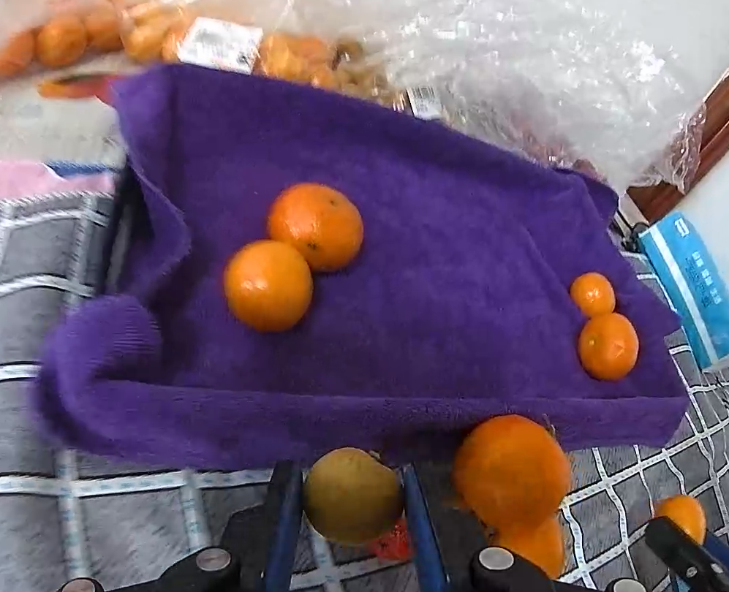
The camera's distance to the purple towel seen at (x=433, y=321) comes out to 0.22 meters.
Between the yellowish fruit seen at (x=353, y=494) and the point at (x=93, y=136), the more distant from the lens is the point at (x=93, y=136).
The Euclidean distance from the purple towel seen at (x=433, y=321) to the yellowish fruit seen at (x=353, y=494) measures 0.12 meters.
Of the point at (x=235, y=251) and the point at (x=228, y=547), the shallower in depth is the point at (x=228, y=547).
